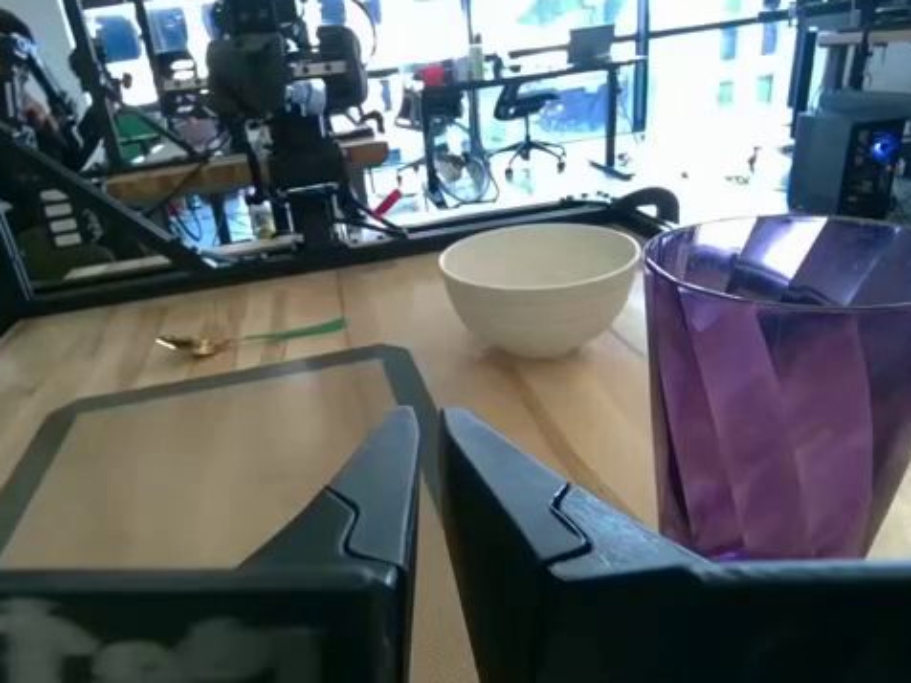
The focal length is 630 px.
If the gripper must avoid moving toward the purple cup, should it shift left or right in the camera image?
=> Left.
From the wrist camera's view, which side of the purple cup faces toward the gripper: right or left?
=> Left.
